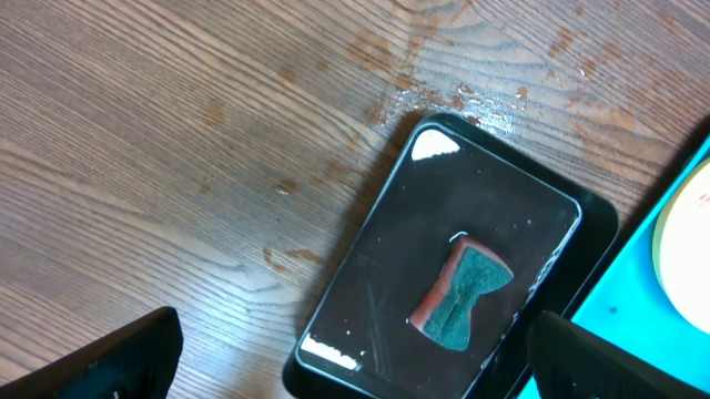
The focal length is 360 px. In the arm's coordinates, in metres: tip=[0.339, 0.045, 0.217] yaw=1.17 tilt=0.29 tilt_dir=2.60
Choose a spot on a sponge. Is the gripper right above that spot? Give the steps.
Sponge: pixel (477, 273)
Spot straight below the gripper: (345, 194)
Error right in the picture ~ 0.120 m
Error up in the picture ~ -0.071 m
Picture right, in the arm's axes = (cos(yaw), sin(yaw)) = (cos(1.17), sin(1.17)) = (0.390, 0.921)
Picture up, in the arm's axes = (-sin(yaw), cos(yaw)) = (-0.921, 0.390)
Move = error right * picture right + error up * picture up = 0.120 * (0.390, 0.921) + (-0.071) * (-0.921, 0.390) = (0.112, 0.083) m
Target = tip + move = (0.339, 0.045) + (0.112, 0.083) = (0.451, 0.128) m
Length of the move = sqrt(0.112**2 + 0.083**2) = 0.139 m
Lined up (within 0.02 m)? 0.139 >= 0.02, so no
